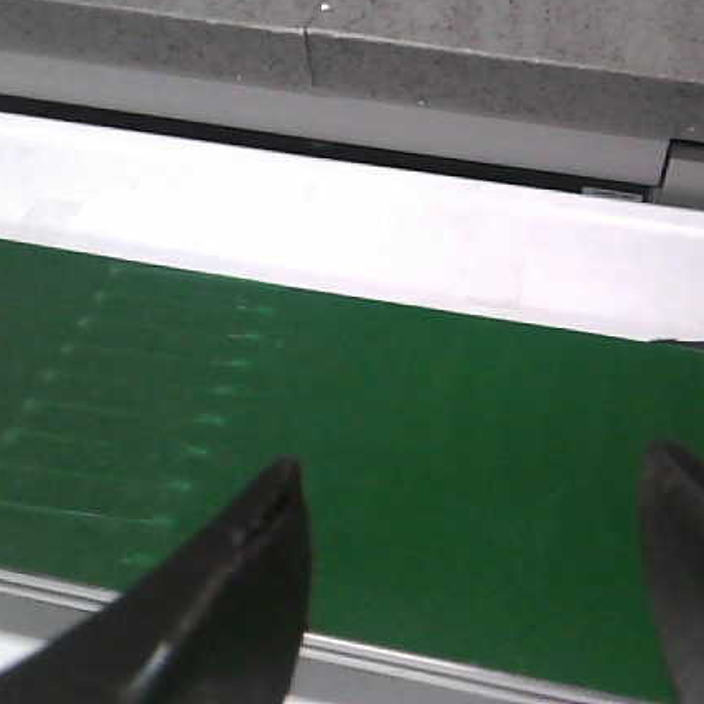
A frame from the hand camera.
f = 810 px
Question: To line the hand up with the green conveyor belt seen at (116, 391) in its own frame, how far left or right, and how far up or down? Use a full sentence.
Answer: The alignment correction needed for the green conveyor belt seen at (116, 391) in the end effector's frame is 14.6 centimetres to the left and 8.5 centimetres down.

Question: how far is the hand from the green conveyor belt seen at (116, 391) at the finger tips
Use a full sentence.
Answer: From the fingertips, the distance to the green conveyor belt seen at (116, 391) comes to 26.0 centimetres.

